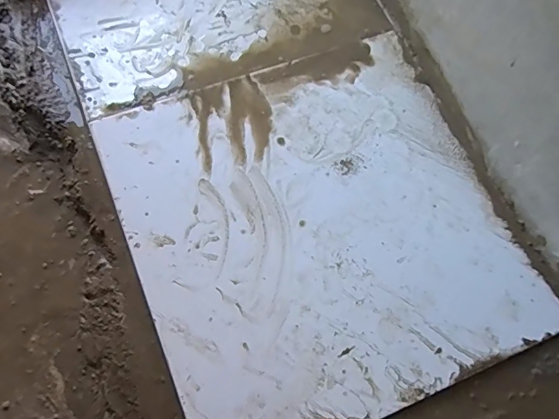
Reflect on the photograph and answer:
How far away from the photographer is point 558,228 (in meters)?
0.561

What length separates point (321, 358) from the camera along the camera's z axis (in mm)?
526

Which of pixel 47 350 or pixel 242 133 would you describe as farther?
pixel 242 133

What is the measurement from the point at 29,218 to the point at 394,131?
0.531 metres

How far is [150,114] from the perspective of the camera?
23.87 inches

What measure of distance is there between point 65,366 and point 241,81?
457 millimetres

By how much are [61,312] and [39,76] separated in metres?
0.338

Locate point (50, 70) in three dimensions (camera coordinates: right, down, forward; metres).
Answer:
(-0.332, -0.202, 0.607)

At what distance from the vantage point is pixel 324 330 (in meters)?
0.539

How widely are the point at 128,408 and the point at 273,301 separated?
0.700 ft

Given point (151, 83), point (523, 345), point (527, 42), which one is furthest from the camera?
point (151, 83)

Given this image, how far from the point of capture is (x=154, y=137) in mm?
599

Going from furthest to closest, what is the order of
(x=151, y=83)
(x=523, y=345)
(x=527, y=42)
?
(x=151, y=83) → (x=523, y=345) → (x=527, y=42)

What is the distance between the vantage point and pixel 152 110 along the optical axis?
60.9cm

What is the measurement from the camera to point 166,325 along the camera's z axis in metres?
0.512

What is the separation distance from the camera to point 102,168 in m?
0.567

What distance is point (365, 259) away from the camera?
1.890 ft

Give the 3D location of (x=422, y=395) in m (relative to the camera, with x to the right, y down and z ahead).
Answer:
(0.169, 0.222, 0.529)

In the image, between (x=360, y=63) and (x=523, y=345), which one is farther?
(x=360, y=63)

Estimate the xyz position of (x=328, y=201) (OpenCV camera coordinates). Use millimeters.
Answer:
(65, -11, 596)

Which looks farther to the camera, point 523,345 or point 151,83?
point 151,83

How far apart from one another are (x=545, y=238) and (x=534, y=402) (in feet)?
0.666

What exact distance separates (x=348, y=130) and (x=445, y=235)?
0.648 feet
